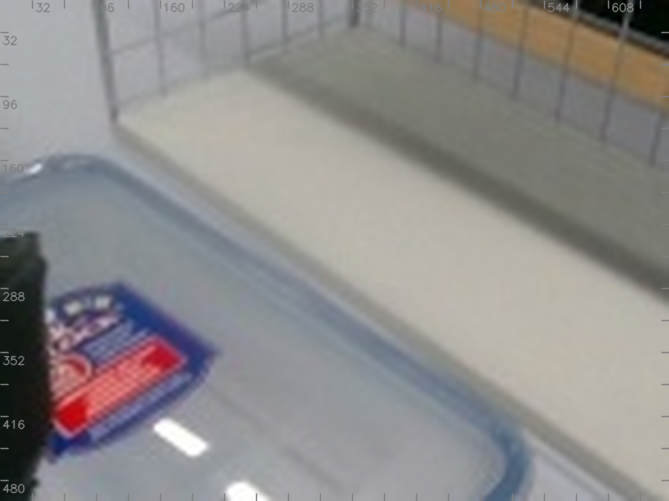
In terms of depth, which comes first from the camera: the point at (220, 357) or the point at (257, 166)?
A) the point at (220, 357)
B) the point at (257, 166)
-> A
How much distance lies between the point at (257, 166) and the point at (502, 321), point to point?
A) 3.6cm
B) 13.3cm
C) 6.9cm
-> B
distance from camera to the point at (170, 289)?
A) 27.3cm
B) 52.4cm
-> A
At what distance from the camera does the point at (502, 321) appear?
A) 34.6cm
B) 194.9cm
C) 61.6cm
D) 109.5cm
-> A
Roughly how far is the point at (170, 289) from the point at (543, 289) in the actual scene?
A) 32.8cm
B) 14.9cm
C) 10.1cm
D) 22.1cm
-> B
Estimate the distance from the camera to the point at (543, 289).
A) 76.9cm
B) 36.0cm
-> B
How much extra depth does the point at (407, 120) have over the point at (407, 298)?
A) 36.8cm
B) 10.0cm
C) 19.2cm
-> B
